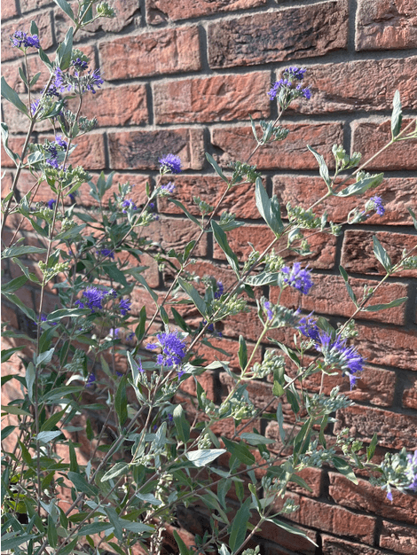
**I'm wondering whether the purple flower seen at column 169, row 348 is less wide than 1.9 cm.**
No.

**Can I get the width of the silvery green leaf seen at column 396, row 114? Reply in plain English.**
1.3 cm

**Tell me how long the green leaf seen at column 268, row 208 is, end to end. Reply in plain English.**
7.3 cm or so.

